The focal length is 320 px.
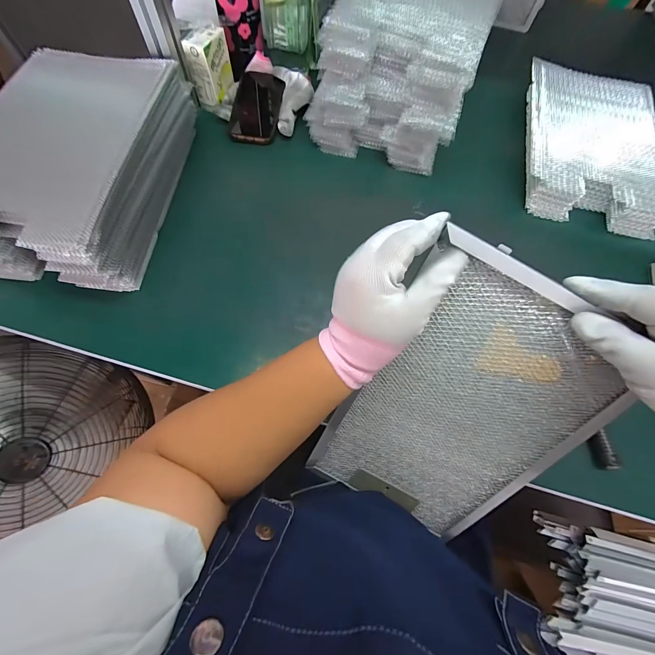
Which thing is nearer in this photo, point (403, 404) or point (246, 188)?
point (403, 404)

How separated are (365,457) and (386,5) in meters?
0.600

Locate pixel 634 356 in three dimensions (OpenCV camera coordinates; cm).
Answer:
(20.5, 1.9, 21.4)

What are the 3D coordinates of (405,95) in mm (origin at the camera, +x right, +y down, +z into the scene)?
(114, -339, 469)

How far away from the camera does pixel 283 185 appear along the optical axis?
0.552m

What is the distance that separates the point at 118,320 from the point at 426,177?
1.752ft

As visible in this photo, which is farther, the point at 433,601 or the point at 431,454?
the point at 431,454

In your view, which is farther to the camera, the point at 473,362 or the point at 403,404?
the point at 403,404

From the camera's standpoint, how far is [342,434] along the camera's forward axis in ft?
1.272

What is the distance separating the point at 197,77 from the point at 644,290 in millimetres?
685

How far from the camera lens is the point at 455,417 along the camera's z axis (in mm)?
329

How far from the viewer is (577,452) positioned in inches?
15.79

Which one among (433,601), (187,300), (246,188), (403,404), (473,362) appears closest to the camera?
(433,601)

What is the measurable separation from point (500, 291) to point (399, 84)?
1.288 feet

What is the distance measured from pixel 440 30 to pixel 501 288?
0.401 meters

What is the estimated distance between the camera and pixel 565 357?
0.855 feet

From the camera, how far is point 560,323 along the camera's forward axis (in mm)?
248

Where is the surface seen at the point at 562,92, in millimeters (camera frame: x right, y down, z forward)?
(434, -433, 592)

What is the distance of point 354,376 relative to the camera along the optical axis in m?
0.262

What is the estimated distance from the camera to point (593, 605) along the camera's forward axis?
1.457 feet

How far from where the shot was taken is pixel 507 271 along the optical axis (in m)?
0.239

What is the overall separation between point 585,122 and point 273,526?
0.772 m

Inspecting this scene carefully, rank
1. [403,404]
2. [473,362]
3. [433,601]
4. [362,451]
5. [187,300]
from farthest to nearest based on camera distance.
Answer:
[187,300] > [362,451] > [403,404] > [473,362] > [433,601]
